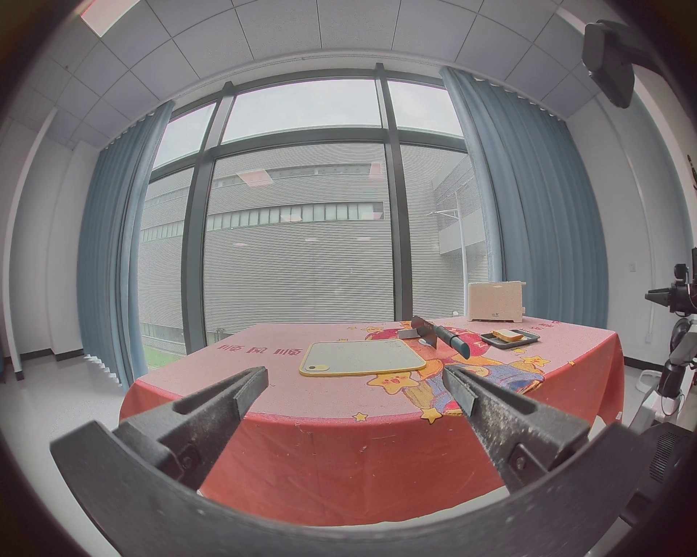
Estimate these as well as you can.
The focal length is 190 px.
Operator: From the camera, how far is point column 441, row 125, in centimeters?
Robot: It's roughly 117.5 centimeters from the lens.
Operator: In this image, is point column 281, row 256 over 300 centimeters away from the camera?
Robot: No
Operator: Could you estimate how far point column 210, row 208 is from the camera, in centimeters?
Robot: The camera is 119.0 centimeters from point column 210, row 208.
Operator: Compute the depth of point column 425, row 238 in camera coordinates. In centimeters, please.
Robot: Close to 116.6 centimeters.
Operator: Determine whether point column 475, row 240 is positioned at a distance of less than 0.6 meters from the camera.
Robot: No
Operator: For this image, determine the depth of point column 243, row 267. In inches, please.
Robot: Roughly 46.8 inches.
